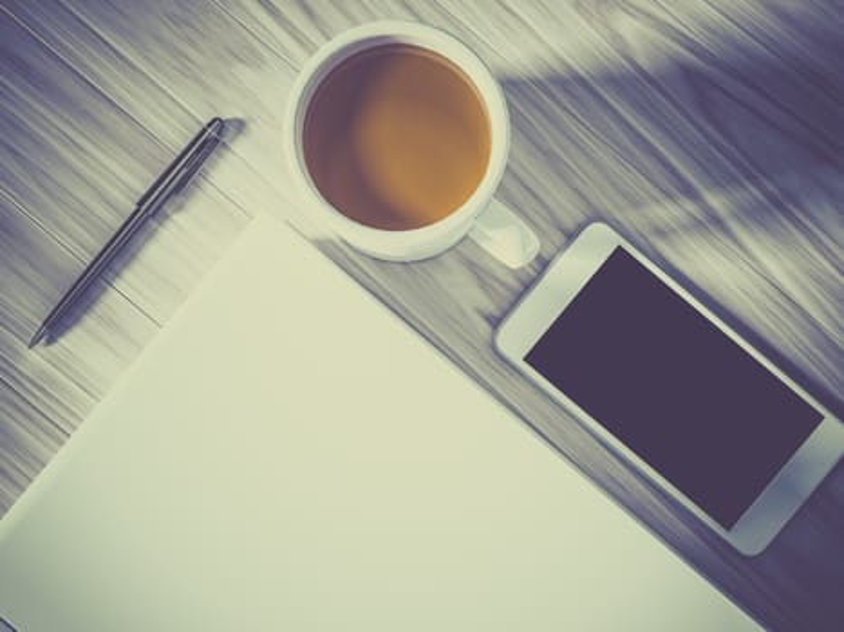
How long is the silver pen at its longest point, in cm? From one end to the other, the silver pen is roughly 13.3 cm.
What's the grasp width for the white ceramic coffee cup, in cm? The estimated width of the white ceramic coffee cup is 8.2 cm.
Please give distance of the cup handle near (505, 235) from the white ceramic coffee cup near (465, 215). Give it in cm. The real-world distance between the cup handle near (505, 235) and the white ceramic coffee cup near (465, 215) is approximately 4.0 cm.
